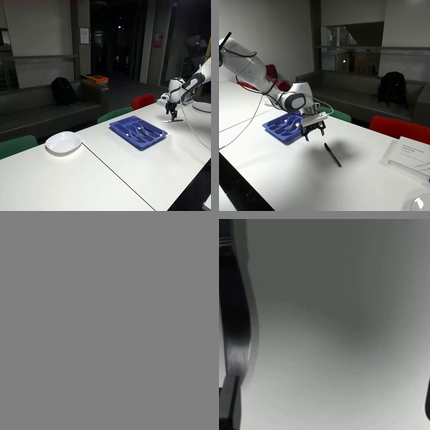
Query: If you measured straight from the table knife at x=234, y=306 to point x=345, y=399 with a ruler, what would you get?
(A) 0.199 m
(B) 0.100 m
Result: (B) 0.100 m
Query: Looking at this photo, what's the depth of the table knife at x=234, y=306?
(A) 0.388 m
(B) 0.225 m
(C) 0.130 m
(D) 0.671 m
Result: (B) 0.225 m
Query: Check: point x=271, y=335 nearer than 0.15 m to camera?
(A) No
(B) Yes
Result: (A) No
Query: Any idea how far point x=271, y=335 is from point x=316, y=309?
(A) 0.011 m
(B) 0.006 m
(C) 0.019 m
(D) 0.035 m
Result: (D) 0.035 m
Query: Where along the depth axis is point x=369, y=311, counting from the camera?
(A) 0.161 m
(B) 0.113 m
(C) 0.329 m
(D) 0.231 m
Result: (D) 0.231 m
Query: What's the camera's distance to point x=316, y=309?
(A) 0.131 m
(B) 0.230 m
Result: (B) 0.230 m
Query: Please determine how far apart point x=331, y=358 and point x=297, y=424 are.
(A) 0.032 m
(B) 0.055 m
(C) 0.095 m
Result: (B) 0.055 m
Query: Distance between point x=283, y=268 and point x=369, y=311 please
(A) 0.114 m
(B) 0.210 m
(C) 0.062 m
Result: (C) 0.062 m
